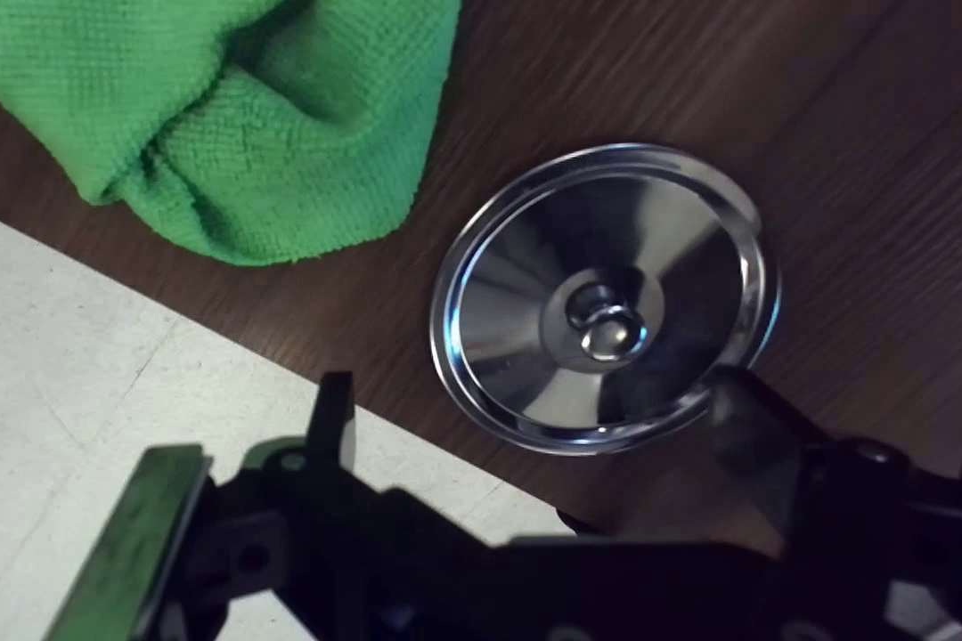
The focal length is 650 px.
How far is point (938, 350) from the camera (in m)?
0.198
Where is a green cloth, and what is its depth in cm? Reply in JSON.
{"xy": [232, 112], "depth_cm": 14.4}
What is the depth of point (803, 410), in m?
0.209
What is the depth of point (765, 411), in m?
0.138
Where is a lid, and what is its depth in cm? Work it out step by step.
Position in the image: (607, 290)
Edge pixels: (433, 351), (762, 251)
Apparent size = √((762 - 433)² + (351 - 251)²) = 344 px
True size ≈ 9.5 cm
Depth = focal length × true size / apparent size = 650 × 9.5 / 344 = 18.0 cm
